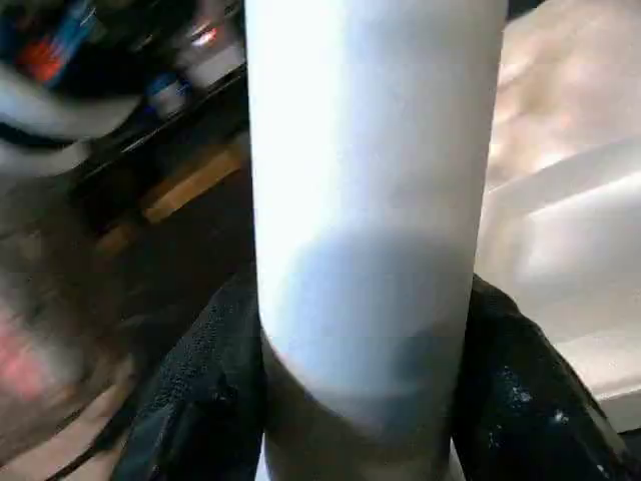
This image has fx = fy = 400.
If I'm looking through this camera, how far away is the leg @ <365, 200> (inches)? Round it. 2 inches
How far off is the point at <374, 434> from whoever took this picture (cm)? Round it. 7 centimetres
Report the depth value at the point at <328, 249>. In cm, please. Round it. 6 centimetres
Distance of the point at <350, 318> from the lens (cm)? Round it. 7 centimetres
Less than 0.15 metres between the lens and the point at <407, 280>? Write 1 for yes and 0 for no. 1
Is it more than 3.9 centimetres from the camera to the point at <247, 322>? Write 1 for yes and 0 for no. 1
